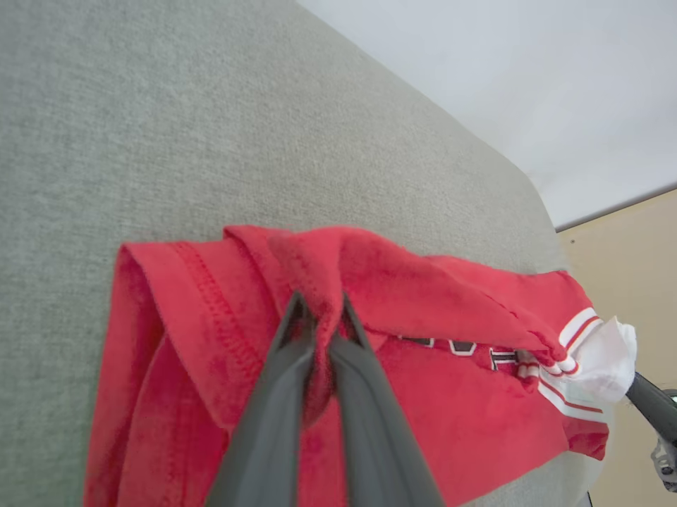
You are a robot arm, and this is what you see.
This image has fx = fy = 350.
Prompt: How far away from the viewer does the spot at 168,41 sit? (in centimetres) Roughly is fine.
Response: 15 cm

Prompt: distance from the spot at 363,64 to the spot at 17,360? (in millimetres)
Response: 315 mm

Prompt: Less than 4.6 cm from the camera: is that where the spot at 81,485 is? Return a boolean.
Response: false

